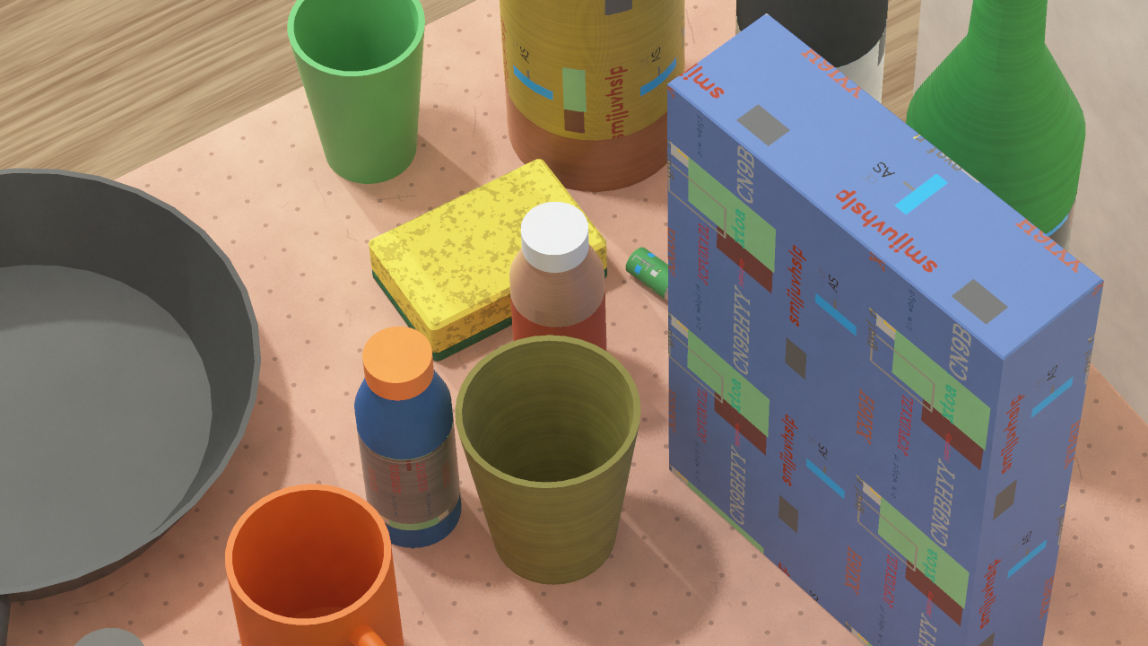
Q: Quick one: depth of the sponge @ x=465, y=258?
A) 5.28 metres
B) 9.60 metres
C) 1.60 metres
D) 2.91 metres
A: C)
Q: Quick one: depth of the bottle @ x=558, y=277?
A) 0.40 metres
B) 1.51 metres
C) 0.77 metres
A: B)
Q: Quick one: depth of the point at x=1082, y=95?
A) 1.87 metres
B) 3.53 metres
A: A)
Q: Quick one: depth of the cup @ x=361, y=102?
A) 1.60 metres
B) 2.27 metres
A: A)
Q: Quick one: depth of the point at x=765, y=429?
A) 2.24 metres
B) 1.45 metres
C) 3.46 metres
A: B)
Q: Quick one: depth of the point at x=765, y=497?
A) 1.49 metres
B) 1.06 metres
A: A)
